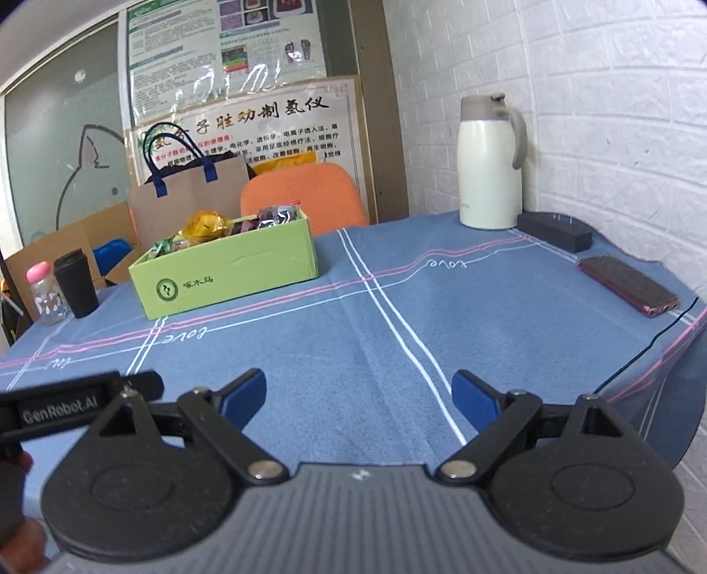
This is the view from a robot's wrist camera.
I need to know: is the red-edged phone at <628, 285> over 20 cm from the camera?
Yes.

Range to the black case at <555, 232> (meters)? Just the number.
0.482

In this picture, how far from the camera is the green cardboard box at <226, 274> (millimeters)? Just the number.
442

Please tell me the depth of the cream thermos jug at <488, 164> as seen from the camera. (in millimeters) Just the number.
541

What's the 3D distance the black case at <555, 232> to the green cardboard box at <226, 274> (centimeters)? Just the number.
52.5

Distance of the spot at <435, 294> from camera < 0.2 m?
No.

